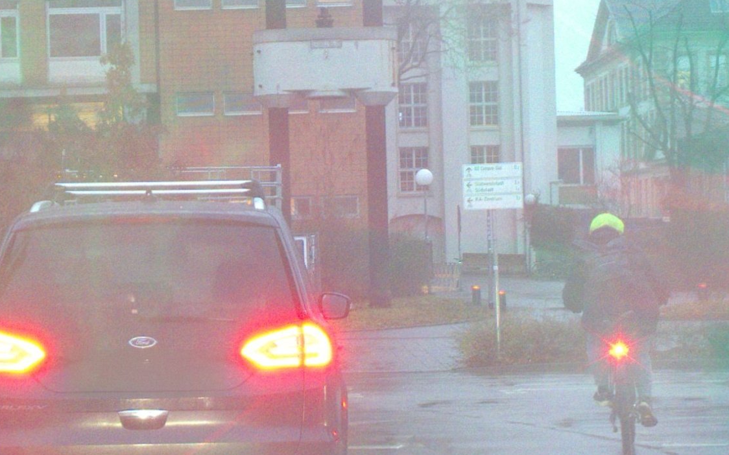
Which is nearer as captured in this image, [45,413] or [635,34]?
[45,413]

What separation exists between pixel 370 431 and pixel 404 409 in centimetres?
26

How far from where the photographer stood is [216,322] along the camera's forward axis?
9.68m

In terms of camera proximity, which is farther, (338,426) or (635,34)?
(635,34)

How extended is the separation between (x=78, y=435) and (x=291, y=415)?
0.92 meters

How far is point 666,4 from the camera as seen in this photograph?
537 inches

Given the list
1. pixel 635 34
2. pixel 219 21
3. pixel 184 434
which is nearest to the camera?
pixel 184 434

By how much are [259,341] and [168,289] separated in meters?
0.46

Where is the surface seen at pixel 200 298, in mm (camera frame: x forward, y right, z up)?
(9576, -706, -305)

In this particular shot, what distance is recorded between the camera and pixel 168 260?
9.60 metres

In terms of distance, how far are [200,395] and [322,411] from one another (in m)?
0.54

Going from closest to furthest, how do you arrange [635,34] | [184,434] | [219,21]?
[184,434] < [635,34] < [219,21]

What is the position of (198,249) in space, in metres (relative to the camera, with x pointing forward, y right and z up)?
(9.58, -0.71, -0.09)

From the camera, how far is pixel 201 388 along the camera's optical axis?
9538 millimetres

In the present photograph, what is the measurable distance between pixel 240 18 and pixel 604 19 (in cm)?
6296

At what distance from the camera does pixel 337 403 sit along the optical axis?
378 inches

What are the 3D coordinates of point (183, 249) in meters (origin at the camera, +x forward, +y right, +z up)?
(9.59, -0.78, -0.09)

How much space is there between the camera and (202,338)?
9.61 meters

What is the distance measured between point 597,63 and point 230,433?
17.1 ft

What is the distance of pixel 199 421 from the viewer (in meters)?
9.54

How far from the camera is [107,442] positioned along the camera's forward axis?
952cm

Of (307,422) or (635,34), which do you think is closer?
(307,422)

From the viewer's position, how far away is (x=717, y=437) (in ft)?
34.2
